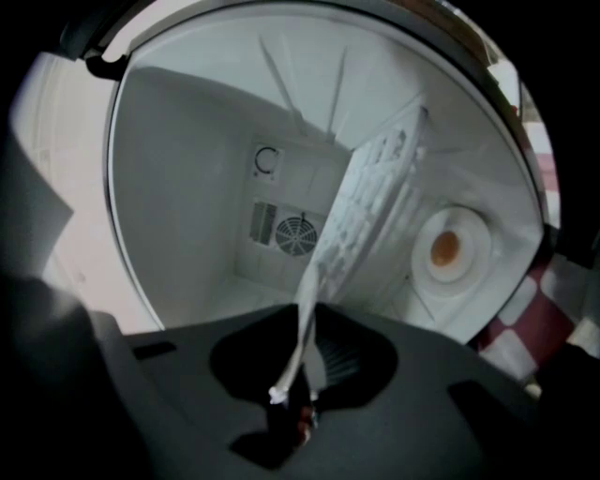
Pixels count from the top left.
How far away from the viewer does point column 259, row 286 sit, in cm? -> 33.4 cm
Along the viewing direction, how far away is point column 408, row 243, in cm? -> 25.1 cm
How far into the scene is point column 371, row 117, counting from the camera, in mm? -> 83 mm
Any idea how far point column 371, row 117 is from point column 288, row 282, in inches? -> 13.0 in
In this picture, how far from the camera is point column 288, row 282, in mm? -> 329 mm
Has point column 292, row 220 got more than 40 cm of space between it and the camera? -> no
